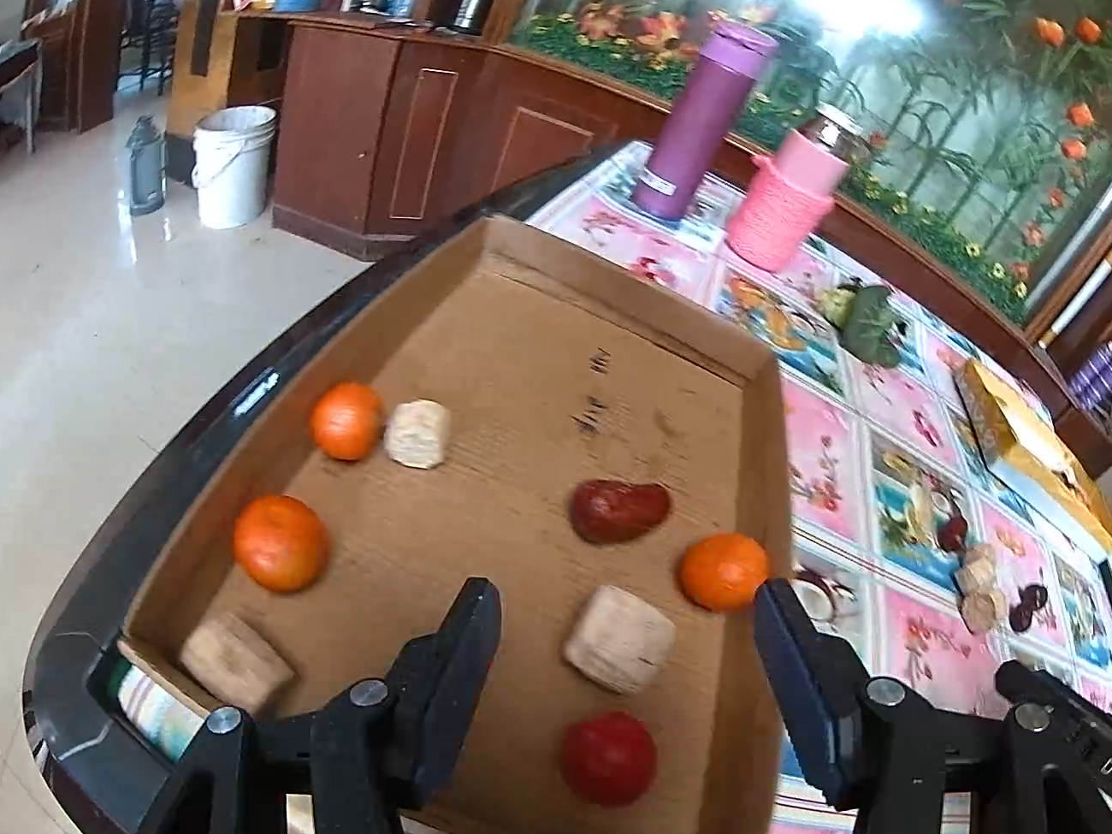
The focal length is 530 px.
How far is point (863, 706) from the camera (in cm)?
6.9
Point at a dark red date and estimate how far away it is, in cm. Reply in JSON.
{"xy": [618, 510], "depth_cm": 20.9}
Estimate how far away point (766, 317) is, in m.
0.443
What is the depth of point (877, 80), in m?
1.019
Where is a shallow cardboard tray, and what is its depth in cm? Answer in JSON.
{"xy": [537, 285], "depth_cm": 32.3}
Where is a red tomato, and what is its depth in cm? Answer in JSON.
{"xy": [607, 757], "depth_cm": 14.2}
